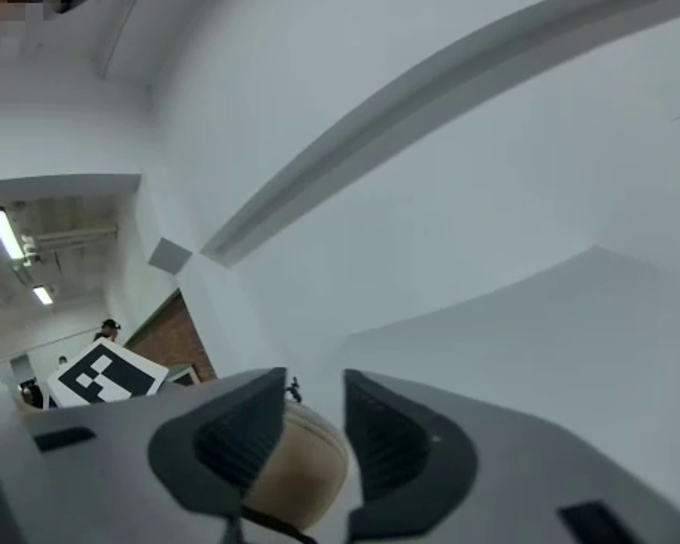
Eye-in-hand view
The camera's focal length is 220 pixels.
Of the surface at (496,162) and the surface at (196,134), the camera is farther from the surface at (196,134).
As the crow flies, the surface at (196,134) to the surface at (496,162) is 141.6 centimeters.
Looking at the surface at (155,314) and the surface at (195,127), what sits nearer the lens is the surface at (195,127).
